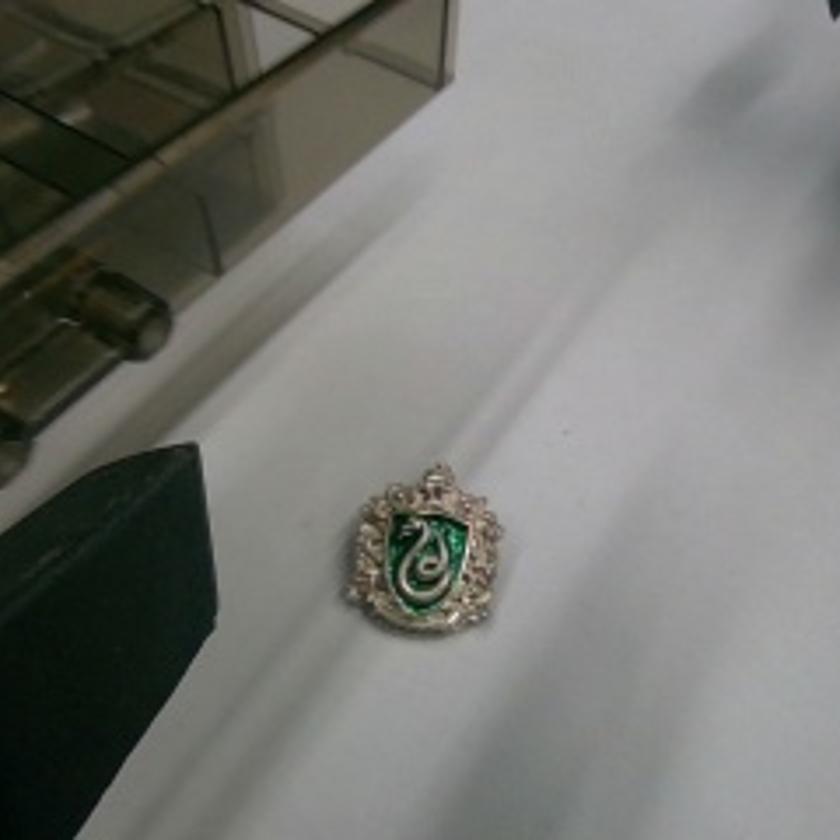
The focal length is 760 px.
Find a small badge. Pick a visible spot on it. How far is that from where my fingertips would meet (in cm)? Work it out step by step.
Where the fingertips would meet: at (579, 470), depth ≈ 11.4 cm
Small badge: at (428, 526), depth ≈ 17.7 cm
Ahead = object depth - fingertip depth = 17.7 - 11.4 = 6.3 cm
Right of the fingertips ≈ -3.0 cm
Down from the fingertips ≈ 1.7 cm
Total distance = sqrt(ahead^2 + right^2 + down^2) = sqrt(6.3^2 + (-3.0)^2 + 1.7^2) = 7.2 cm
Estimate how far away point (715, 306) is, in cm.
24.9
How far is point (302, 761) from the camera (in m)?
0.158
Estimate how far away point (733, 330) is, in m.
0.243
